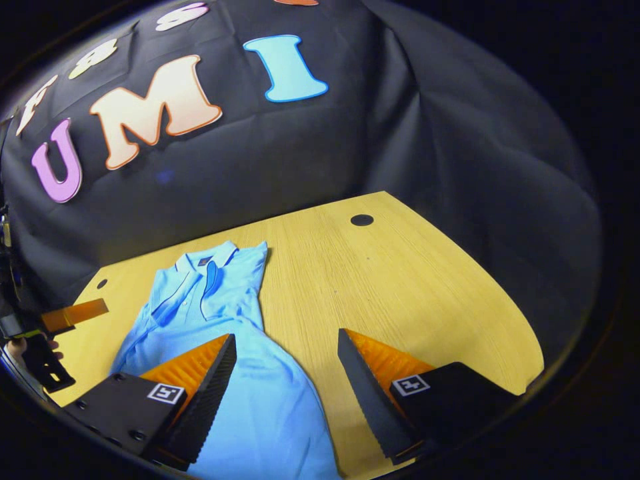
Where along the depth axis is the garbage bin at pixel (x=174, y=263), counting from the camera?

I don't see any garbage bin in this image.

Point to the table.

(x=422, y=293)

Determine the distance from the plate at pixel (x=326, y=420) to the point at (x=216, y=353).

I can't tell, because I don't see any plate.

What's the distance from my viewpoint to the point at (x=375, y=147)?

59.1 cm.

